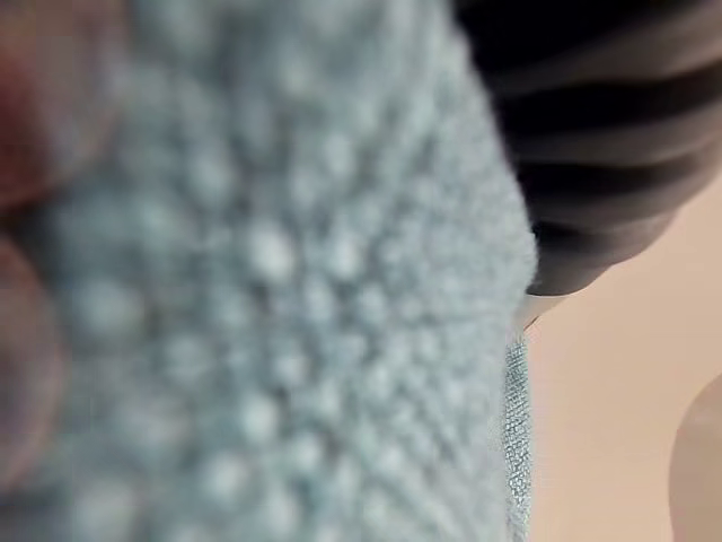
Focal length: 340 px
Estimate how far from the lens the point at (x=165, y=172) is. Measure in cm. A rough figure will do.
About 4 cm.
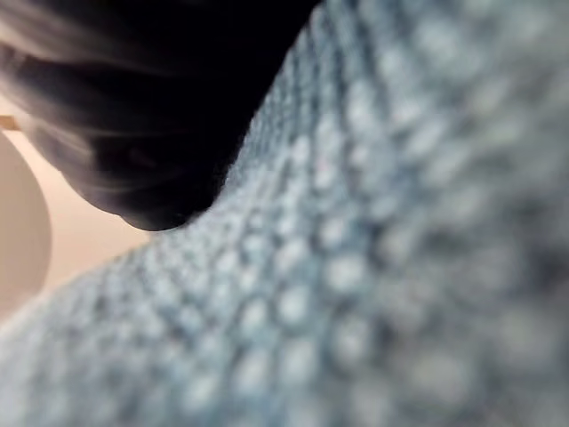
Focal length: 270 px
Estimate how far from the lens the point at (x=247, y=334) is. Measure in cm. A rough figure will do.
About 3 cm.
